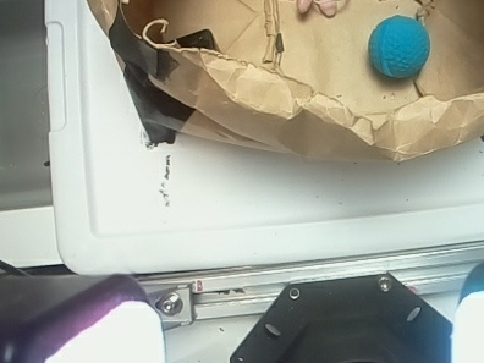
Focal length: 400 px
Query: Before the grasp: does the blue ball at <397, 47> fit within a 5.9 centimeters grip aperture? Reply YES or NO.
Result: YES
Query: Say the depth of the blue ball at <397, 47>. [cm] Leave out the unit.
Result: 26.3
